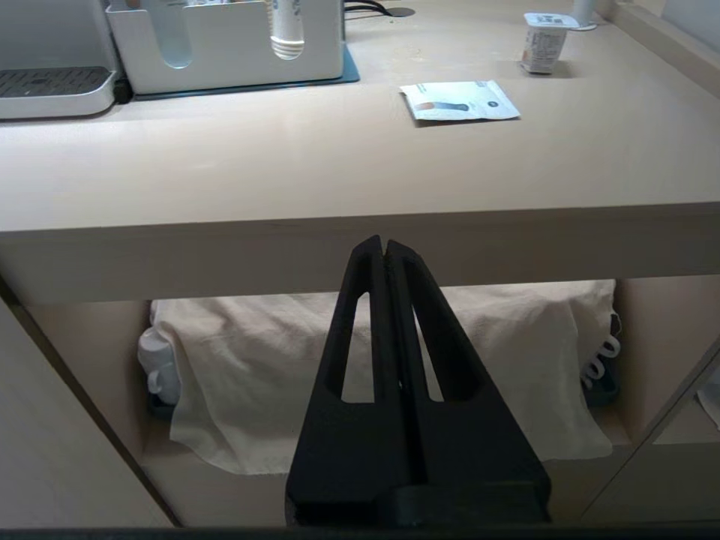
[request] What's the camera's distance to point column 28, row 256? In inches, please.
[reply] 17.7
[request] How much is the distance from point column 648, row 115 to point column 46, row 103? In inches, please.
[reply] 28.1
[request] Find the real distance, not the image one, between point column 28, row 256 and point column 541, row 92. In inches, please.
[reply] 24.0
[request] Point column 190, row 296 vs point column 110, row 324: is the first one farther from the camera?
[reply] no
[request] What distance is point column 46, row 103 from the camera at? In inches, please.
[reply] 22.6
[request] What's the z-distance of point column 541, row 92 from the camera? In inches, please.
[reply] 24.5
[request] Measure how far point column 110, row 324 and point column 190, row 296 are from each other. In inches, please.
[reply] 10.5
